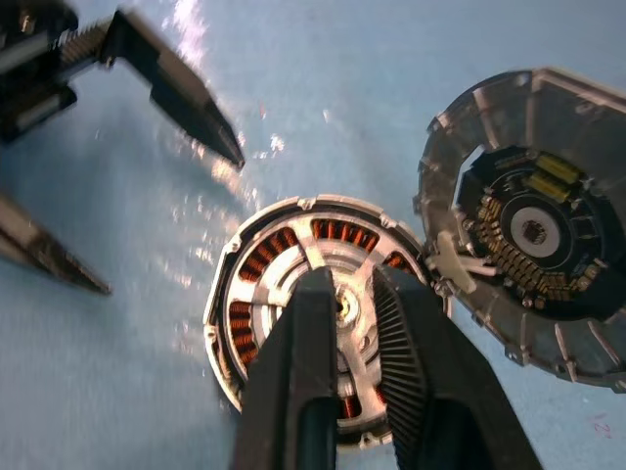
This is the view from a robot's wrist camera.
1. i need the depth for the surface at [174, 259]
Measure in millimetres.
Depth: 175 millimetres.
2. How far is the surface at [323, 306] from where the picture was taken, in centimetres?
The camera is 7.9 centimetres from the surface at [323, 306].
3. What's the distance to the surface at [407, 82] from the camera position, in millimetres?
It's about 249 millimetres away.
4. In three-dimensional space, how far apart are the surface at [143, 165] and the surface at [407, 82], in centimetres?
I get 16.9 centimetres.
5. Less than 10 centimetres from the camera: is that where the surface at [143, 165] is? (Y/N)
N
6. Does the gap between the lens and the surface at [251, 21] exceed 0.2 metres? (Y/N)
Y
